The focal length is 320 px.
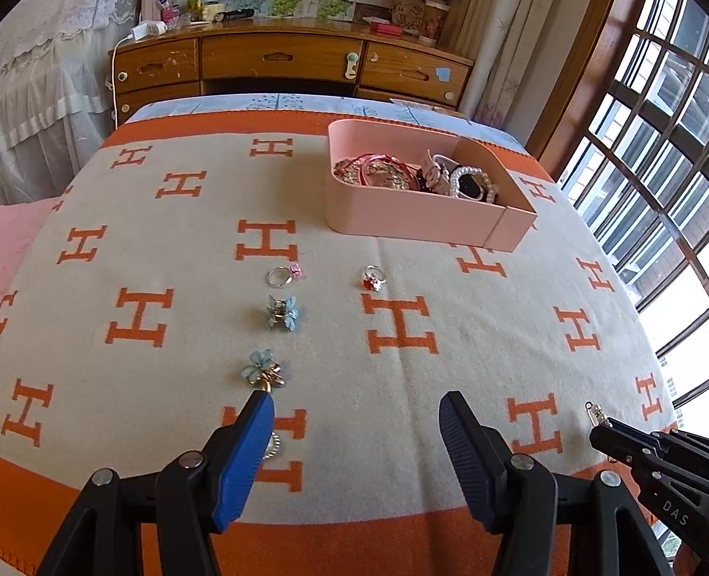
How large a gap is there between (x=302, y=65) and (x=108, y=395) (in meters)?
0.98

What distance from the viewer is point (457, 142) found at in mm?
320

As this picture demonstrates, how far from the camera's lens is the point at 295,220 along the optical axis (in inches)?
9.92

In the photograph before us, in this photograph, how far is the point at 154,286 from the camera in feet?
0.63

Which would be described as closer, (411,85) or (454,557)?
(454,557)

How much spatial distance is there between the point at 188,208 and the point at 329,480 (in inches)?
9.25

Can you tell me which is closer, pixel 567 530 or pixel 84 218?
pixel 567 530

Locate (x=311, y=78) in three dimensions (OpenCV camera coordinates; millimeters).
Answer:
(-128, -650, 837)

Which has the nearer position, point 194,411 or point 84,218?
point 194,411

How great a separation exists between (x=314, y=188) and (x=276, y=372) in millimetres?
179

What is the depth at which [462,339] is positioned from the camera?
20.8 cm

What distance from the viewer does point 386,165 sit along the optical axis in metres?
0.30

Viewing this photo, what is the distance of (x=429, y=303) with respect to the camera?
0.22 m

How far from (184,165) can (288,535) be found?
0.33 metres

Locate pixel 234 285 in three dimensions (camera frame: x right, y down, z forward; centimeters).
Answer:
(-8.0, -0.3, 20.5)

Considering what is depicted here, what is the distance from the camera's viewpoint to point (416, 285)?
23.1 cm

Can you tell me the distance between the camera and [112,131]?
2.722ft

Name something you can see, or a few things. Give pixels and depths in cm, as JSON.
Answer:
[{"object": "blue flower clip", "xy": [281, 312], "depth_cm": 18.5}, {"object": "pink stone", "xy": [283, 275], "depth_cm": 21.6}, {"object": "blue-and-gold flower clip", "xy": [263, 369], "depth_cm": 16.6}, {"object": "red stone", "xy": [374, 278], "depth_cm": 22.0}]
